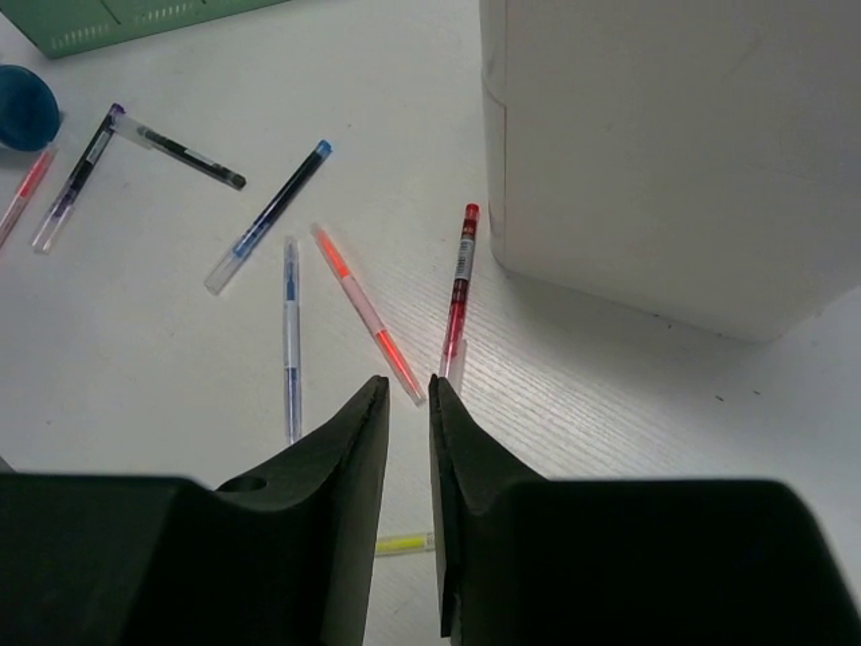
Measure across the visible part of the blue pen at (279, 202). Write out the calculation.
Actual size ≈ 14.3 cm
Edge pixels: (208, 290), (328, 143)
Size in pixels = √((328 − 208)² + (290 − 143)²) = 190 px
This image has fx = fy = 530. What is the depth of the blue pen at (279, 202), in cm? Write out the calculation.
Depth = focal length × actual size ÷ size in pixels = 530 × 14.3 ÷ 190 = 39.9 cm
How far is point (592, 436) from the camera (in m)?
0.314
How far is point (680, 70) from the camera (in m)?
0.173
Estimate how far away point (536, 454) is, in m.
0.315
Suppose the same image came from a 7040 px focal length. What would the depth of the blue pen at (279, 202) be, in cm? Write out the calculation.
Depth = focal length × actual size ÷ size in pixels = 7040 × 14.3 ÷ 190 = 529.9 cm
